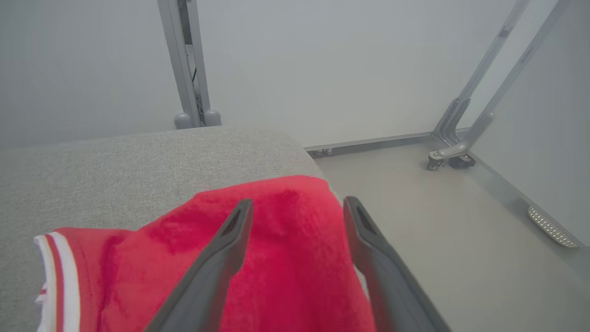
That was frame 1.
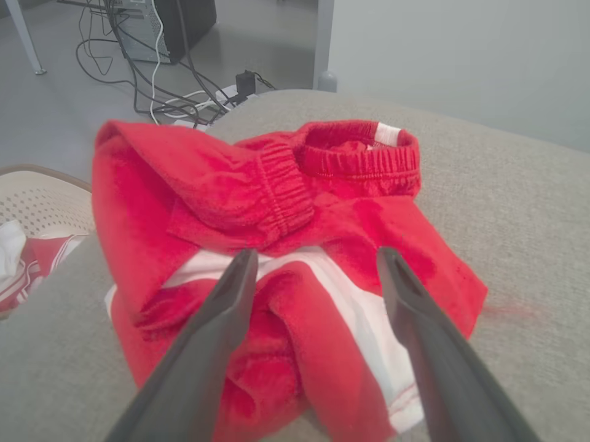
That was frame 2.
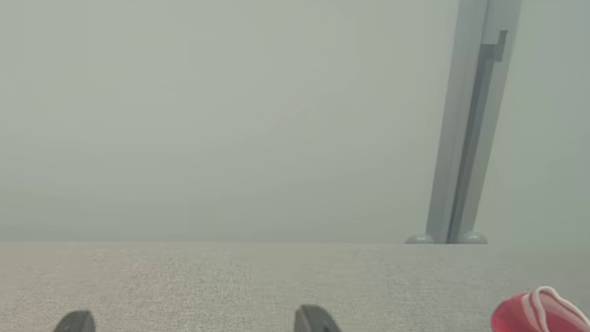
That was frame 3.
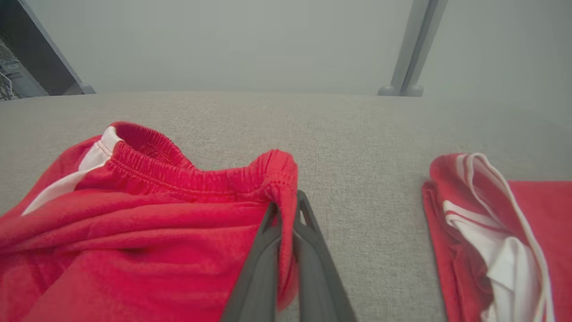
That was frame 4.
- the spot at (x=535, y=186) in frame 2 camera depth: 8.5 in
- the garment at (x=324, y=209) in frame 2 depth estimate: 5.6 in
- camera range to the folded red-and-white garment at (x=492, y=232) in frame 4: 5.3 in
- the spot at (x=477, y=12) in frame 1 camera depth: 26.6 in
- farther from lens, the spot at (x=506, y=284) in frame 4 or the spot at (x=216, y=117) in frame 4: The spot at (x=216, y=117) in frame 4
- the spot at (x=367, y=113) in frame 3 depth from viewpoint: 27.9 in
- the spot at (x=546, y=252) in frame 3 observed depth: 17.8 in
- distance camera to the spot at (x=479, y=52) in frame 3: 27.3 in
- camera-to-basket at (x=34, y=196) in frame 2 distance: 22.4 in
